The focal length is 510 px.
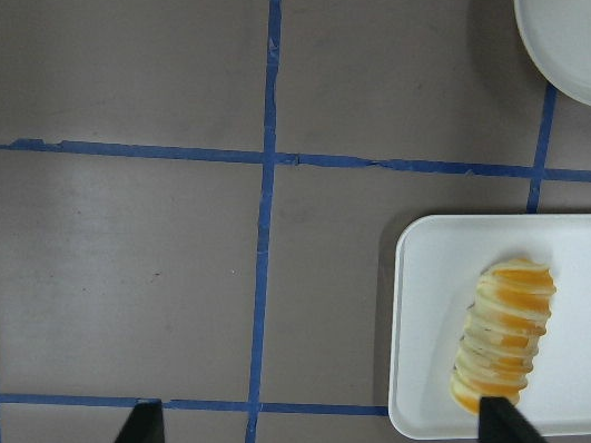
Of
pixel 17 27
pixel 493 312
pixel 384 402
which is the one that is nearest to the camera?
pixel 17 27

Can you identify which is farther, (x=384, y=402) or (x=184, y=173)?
(x=384, y=402)

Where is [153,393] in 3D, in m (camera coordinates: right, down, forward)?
(-0.135, 0.164, 0.486)

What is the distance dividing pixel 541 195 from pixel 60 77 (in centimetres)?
42.6

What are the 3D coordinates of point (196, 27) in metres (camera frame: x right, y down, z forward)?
(-0.080, -0.158, 0.415)

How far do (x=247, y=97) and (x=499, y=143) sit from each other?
0.728ft

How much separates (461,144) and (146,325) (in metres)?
0.326

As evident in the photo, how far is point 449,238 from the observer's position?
1.536 feet

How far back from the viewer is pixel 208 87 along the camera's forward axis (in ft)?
1.399

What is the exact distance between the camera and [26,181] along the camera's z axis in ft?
1.420

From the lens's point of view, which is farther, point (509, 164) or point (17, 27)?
point (509, 164)

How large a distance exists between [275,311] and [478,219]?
201mm

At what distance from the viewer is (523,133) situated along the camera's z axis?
1.482 feet

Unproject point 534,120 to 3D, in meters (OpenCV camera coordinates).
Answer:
(0.207, -0.087, 0.450)

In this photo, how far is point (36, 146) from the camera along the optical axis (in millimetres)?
427

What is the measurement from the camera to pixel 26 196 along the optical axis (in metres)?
0.436

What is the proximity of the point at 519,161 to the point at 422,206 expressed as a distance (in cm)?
9.3

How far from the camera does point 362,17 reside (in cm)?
42.1

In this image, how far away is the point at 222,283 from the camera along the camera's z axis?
46.6cm

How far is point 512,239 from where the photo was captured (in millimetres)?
472

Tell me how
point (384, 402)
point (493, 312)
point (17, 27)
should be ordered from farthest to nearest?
1. point (384, 402)
2. point (493, 312)
3. point (17, 27)

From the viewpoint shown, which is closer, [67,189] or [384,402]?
[67,189]

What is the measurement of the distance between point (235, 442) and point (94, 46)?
0.385 metres
